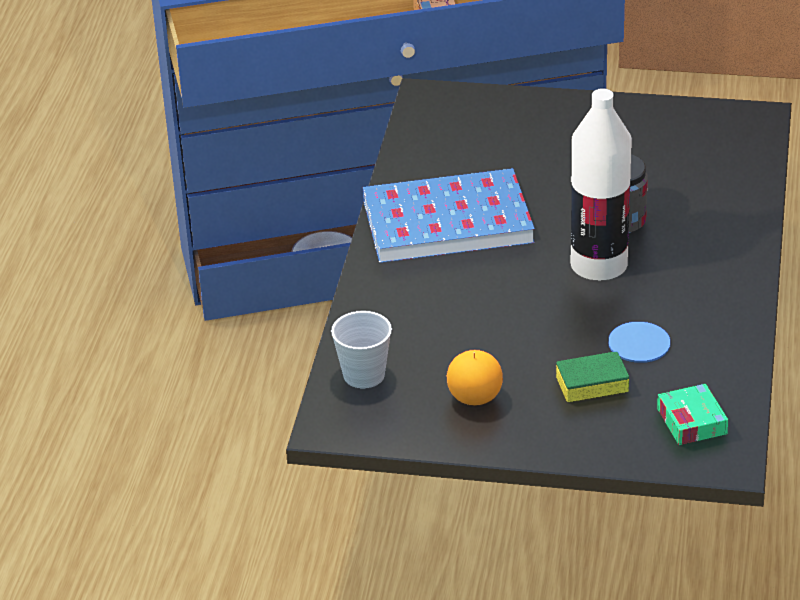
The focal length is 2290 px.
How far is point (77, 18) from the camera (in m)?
5.862
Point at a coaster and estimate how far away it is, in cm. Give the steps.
Location: (639, 342)
Edges: (609, 342), (669, 342)
Apparent size = 669 - 609 = 60 px
True size ≈ 8.9 cm
Distance from the camera = focal length * true size / apparent size = 2290 * 8.9 / 60 = 339.7 cm
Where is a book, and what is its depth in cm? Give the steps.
Location: (447, 215)
Edges: (370, 225), (525, 205)
Apparent size = sqrt((525 - 370)^2 + (225 - 205)^2) = 156 px
True size ≈ 24.9 cm
Distance from the camera = focal length * true size / apparent size = 2290 * 24.9 / 156 = 365.5 cm
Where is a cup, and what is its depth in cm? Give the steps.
Location: (362, 347)
Edges: (361, 311), (361, 387)
Apparent size = 387 - 311 = 76 px
True size ≈ 11.1 cm
Distance from the camera = focal length * true size / apparent size = 2290 * 11.1 / 76 = 334.5 cm
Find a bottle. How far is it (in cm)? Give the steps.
Location: (600, 192)
Edges: (572, 184), (629, 185)
Apparent size = sqrt((629 - 572)^2 + (185 - 184)^2) = 57 px
True size ≈ 8.5 cm
Distance from the camera = focal length * true size / apparent size = 2290 * 8.5 / 57 = 341.5 cm
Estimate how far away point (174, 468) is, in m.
4.511
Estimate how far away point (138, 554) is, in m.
4.325
